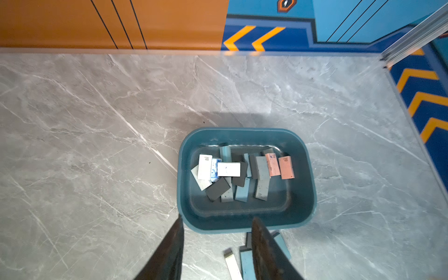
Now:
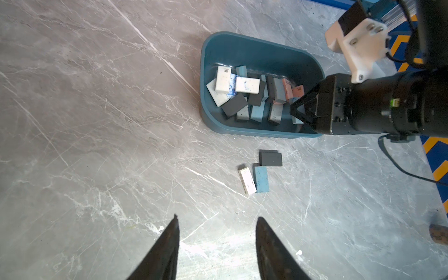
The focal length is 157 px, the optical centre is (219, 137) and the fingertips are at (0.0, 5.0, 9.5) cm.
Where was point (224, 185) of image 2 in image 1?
[210, 274]
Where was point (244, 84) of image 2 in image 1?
[225, 169]
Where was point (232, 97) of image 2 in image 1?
[215, 180]
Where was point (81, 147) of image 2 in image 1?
[79, 248]
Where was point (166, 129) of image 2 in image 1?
[153, 220]
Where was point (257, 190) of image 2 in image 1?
[243, 279]
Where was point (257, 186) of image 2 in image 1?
[243, 274]
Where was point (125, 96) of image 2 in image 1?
[118, 191]
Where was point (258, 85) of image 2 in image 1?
[239, 168]
